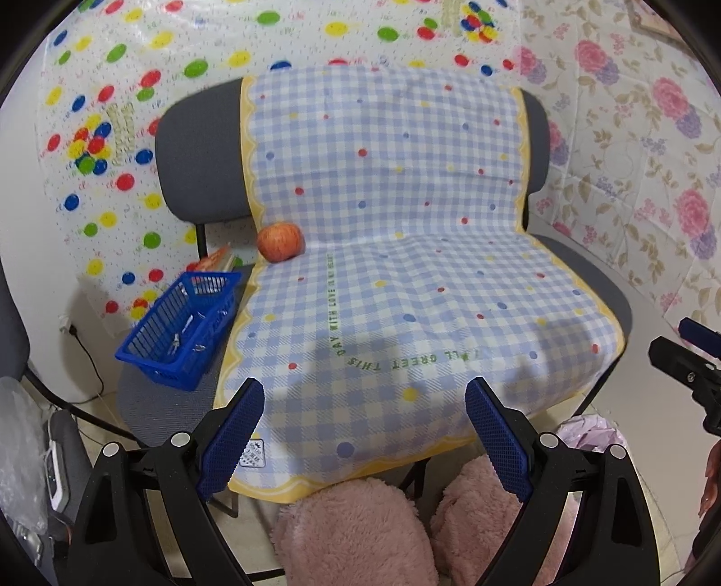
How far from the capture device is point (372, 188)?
46.9 centimetres

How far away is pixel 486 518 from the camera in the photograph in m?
0.177

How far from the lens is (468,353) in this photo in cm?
28.3

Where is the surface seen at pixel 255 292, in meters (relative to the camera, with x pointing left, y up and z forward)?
(0.165, 0.023, 0.405)

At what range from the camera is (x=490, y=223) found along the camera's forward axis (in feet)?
1.804

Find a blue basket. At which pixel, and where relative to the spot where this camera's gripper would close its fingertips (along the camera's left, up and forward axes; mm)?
(180, 334), offset (250, -3, 193)

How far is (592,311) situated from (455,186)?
1.138 ft

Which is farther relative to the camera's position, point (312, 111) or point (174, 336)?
point (312, 111)

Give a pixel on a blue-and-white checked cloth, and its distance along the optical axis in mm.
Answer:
(406, 253), 461 mm

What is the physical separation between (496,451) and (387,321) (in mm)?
250

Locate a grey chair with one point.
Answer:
(198, 171)

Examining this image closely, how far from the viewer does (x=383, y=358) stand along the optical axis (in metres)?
0.284

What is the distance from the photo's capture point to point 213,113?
0.352 meters

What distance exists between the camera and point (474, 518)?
0.613ft

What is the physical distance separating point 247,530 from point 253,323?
0.621m

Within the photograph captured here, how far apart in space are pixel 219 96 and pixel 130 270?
1.582ft

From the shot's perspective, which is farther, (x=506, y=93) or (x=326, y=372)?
(x=506, y=93)

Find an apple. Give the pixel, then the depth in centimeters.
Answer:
(278, 241), 44.0 centimeters

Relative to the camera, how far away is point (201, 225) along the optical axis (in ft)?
1.500

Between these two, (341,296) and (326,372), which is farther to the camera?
(341,296)

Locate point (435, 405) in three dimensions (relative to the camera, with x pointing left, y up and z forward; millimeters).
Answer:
(-69, -94, 249)
